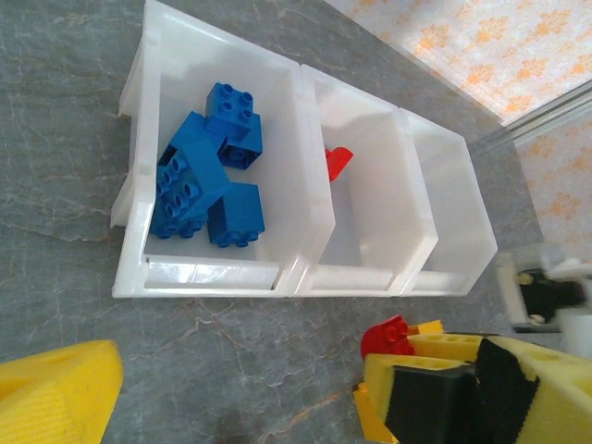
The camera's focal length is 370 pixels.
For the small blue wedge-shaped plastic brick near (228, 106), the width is four centimetres.
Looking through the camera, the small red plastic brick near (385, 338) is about twenty-four centimetres away.
